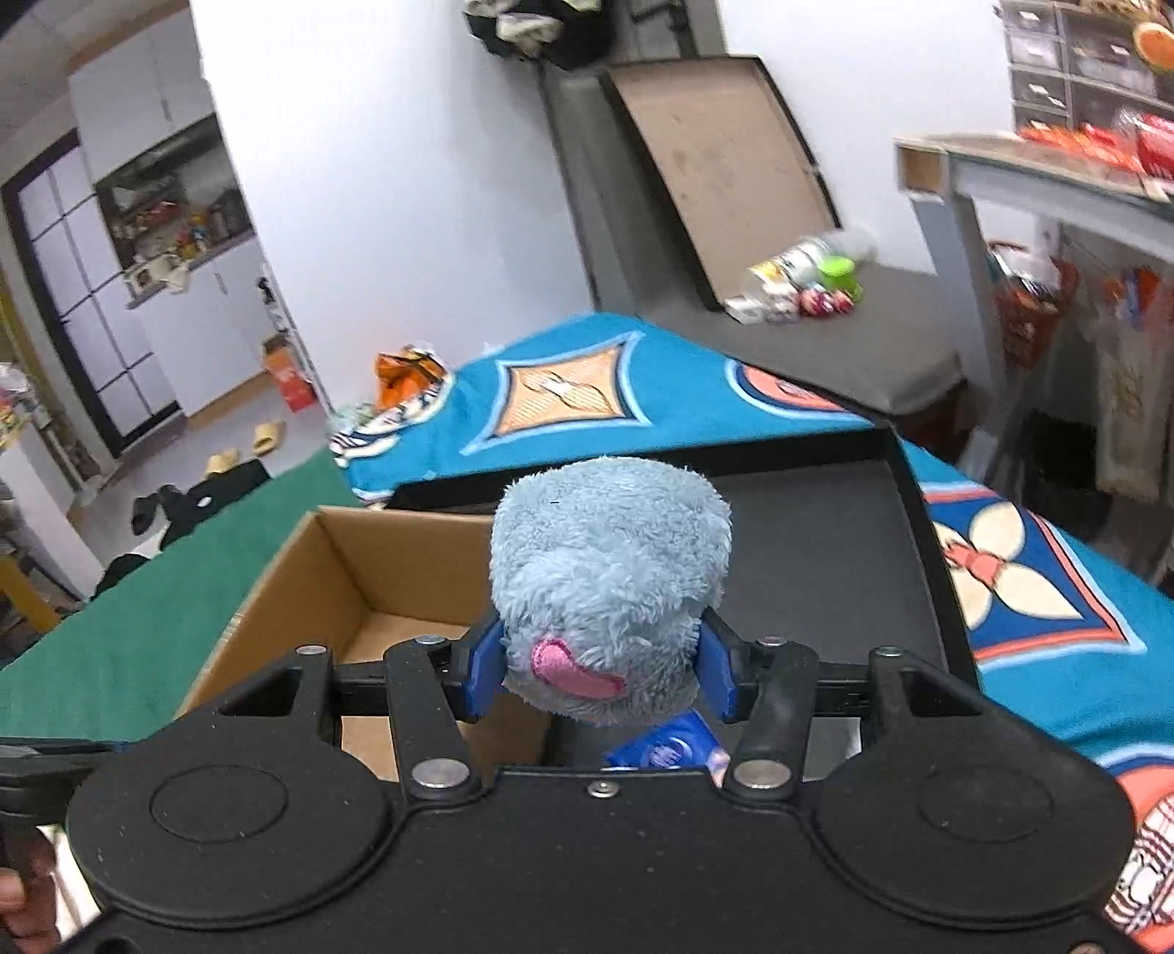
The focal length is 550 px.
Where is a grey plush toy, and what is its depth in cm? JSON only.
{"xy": [609, 564], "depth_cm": 11.1}
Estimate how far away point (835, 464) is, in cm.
36.3
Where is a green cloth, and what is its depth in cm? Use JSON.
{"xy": [181, 594], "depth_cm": 44.8}
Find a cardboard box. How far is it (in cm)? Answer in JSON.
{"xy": [356, 581], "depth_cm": 32.6}
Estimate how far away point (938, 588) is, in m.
0.259
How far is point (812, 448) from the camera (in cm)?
36.0
